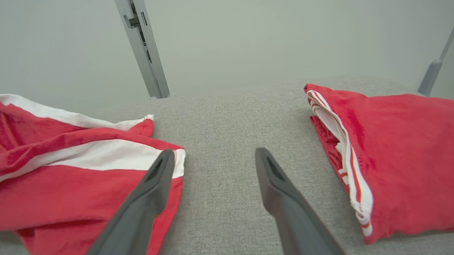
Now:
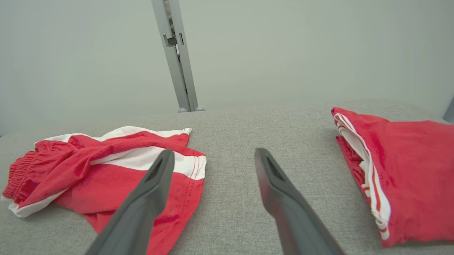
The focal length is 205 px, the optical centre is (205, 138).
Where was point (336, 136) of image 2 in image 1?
[310, 117]
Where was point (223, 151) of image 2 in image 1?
[186, 141]
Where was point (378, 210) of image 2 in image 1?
[359, 200]
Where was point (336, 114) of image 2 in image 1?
[309, 91]
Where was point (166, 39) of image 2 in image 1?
[127, 20]
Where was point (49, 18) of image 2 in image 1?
out of view
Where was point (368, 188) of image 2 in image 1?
[345, 173]
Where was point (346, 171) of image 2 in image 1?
[321, 154]
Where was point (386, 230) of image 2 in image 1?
[368, 224]
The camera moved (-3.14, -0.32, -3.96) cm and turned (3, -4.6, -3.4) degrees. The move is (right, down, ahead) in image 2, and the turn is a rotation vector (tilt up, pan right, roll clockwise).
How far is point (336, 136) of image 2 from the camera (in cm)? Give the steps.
Same point in image 1: (310, 117)
Lens distortion: small
With the camera's turn undone = (310, 117) rotated by (-3, 4.6, 3.4) degrees = (332, 134)
Shift in x = 332 − 336 = -4 px, too small to triangulate
Depth by eye ≈ 30.0 cm
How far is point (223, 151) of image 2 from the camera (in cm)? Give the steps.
Same point in image 1: (186, 141)
Lens distortion: small
With the camera's turn undone = (186, 141) rotated by (-3, 4.6, 3.4) degrees = (202, 151)
Shift in x = 202 − 223 = -21 px
Pixels from centre = 202 − 205 = -3 px
Depth = (focal length × move right − pixels from centre × move ahead) ÷ shift = (205 × (-3.14) − (-3) × (-3.96)) ÷ (-21) = (-643.7 − 11.88) ÷ (-21) = -655.58 ÷ (-21) = 31.2 cm
